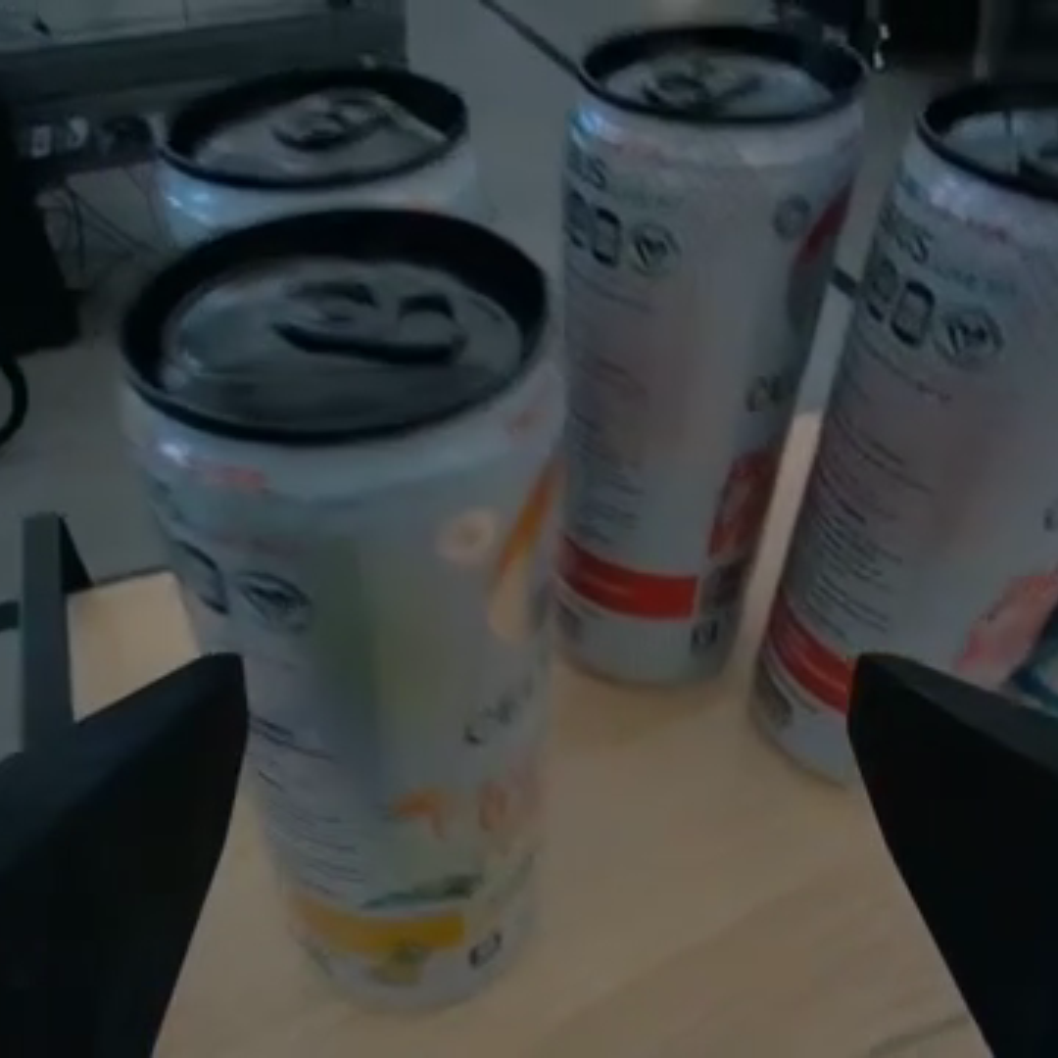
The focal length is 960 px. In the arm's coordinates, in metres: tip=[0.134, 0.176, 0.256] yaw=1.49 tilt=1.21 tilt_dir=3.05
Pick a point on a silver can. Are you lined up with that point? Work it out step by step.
Silver can: at (342, 371)
Going straight down, the gripper lands: below the image
Error right in the image: about -0.026 m
Error up in the image: about 0.025 m
Image right, in the arm's axes = (cos(yaw), sin(yaw)) = (cos(1.49), sin(1.49)) = (0.081, 0.997)
Image up, in the arm's axes = (-sin(yaw), cos(yaw)) = (-0.997, 0.081)
Move = error right * image right + error up * image up = -0.026 * (0.081, 0.997) + 0.025 * (-0.997, 0.081) = (-0.027, -0.024) m
Target = tip + move = (0.134, 0.176) + (-0.027, -0.024) = (0.107, 0.152) m
Length of the move = sqrt((-0.027)^2 + (-0.024)^2) = 0.036 m
Lined up (within 0.02 m)? 0.036 >= 0.02, so no
